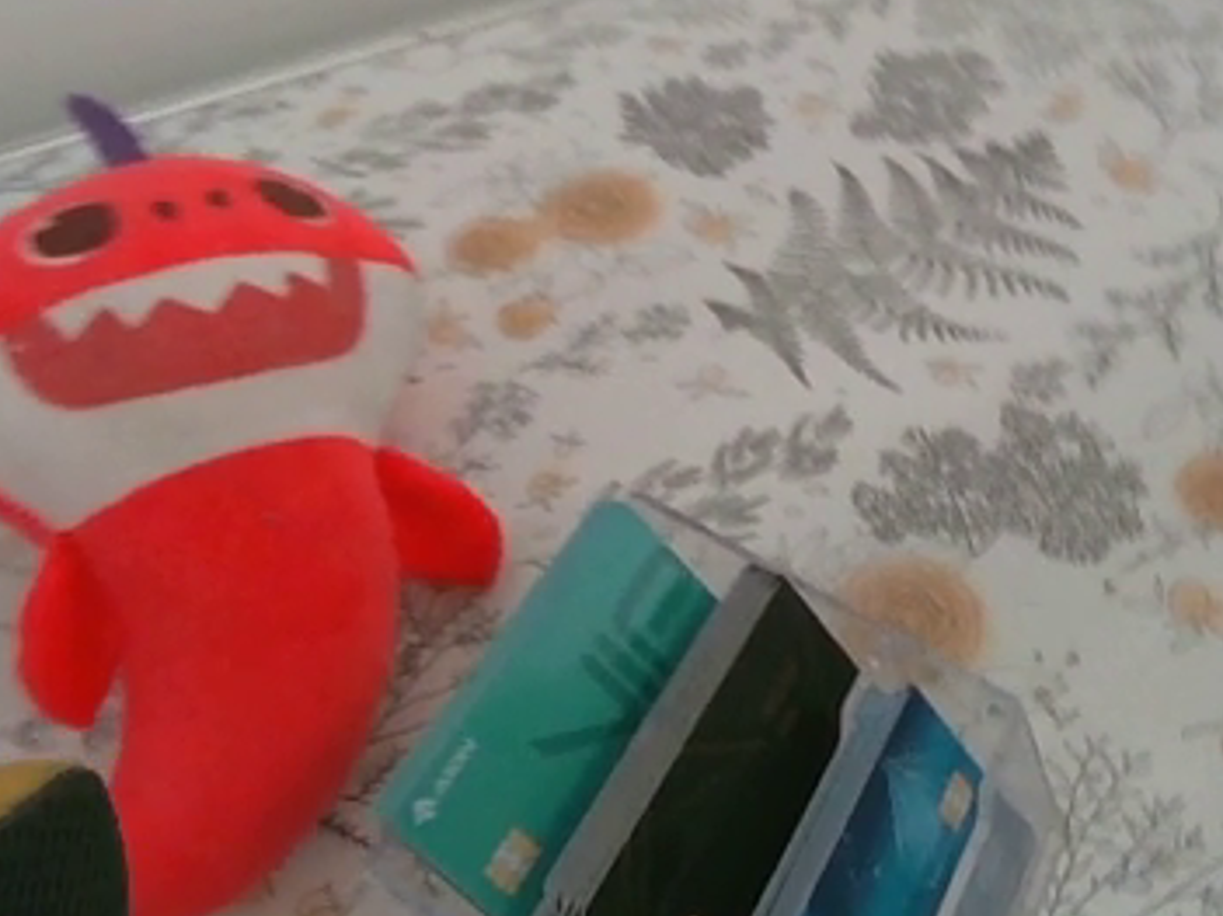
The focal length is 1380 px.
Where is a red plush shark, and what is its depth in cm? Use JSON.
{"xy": [168, 454], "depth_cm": 31.5}
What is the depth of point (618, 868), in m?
0.260
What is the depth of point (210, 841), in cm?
29.1
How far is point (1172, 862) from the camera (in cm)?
32.4
